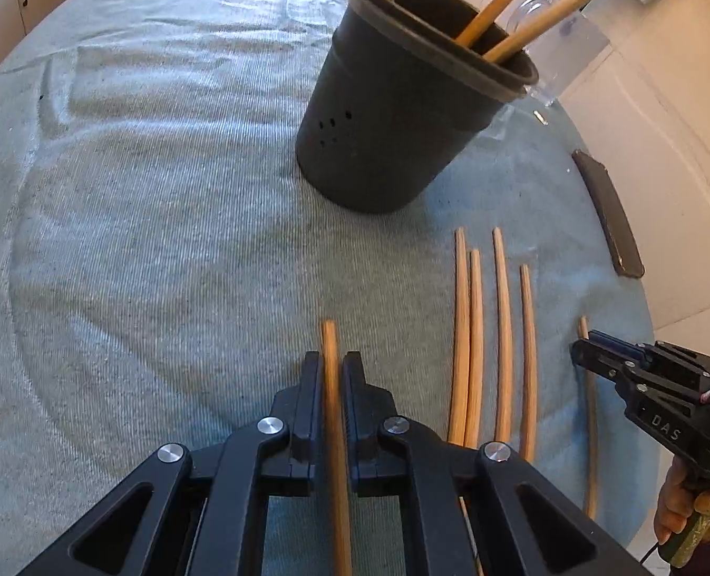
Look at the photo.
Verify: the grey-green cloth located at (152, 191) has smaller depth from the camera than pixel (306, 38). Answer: yes
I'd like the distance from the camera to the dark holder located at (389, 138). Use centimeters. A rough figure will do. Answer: 11 cm
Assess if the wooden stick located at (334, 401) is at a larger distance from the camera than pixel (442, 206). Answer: no
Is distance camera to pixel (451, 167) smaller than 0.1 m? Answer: no
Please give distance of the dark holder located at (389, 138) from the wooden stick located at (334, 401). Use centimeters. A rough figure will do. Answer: 10 cm
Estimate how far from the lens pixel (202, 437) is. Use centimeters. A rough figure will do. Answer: 10 cm
